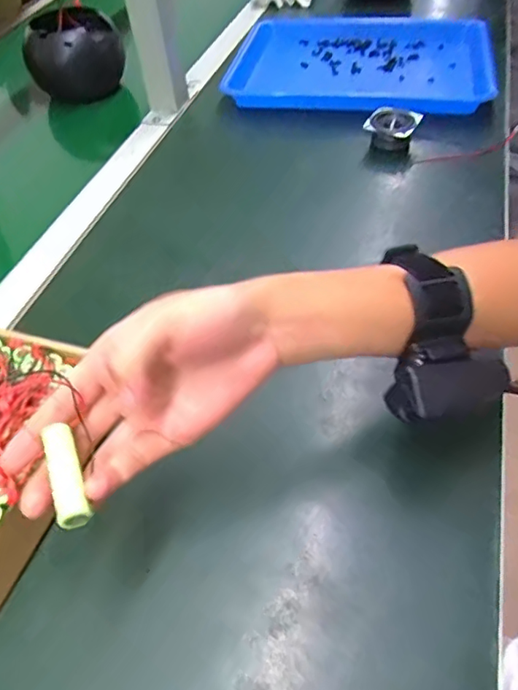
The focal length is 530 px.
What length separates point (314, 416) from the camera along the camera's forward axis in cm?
36.7

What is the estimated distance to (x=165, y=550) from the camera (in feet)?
1.090

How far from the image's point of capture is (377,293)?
29.5cm

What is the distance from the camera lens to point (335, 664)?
28.1 centimetres

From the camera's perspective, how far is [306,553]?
318 millimetres

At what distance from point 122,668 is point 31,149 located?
108.5 centimetres

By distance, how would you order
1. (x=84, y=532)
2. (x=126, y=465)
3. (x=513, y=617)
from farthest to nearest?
(x=513, y=617) > (x=84, y=532) > (x=126, y=465)

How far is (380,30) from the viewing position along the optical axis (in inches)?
29.46

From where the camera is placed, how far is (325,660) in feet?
0.926

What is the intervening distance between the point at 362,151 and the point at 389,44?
0.848 feet

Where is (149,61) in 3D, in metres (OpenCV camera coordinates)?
(-0.133, -0.342, 0.639)

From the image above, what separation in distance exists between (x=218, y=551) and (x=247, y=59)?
26.39 inches

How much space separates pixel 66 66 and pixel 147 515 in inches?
24.48

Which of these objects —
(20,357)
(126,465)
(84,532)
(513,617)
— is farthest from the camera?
(513,617)

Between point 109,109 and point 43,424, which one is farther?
point 109,109

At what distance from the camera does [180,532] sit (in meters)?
0.337

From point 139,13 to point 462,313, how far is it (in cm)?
52.5

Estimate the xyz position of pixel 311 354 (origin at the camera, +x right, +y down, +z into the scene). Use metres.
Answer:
(0.029, 0.005, 0.290)

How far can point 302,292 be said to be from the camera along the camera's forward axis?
0.286 m

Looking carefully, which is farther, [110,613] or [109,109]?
[109,109]

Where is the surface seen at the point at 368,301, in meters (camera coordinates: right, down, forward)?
(0.061, -0.024, 0.294)

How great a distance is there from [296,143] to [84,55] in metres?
0.303

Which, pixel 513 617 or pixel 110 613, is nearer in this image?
pixel 110 613
